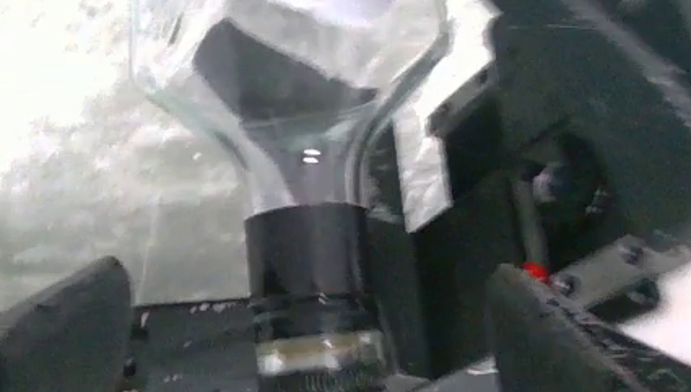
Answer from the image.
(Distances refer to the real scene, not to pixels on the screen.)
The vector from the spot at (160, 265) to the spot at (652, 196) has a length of 26.4 cm.
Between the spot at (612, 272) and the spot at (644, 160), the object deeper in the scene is the spot at (612, 272).
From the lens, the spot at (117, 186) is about 32.2 cm away.
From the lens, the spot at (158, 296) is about 35.6 cm away.
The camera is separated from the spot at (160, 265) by 35.0 cm.
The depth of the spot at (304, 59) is 15.3 cm.
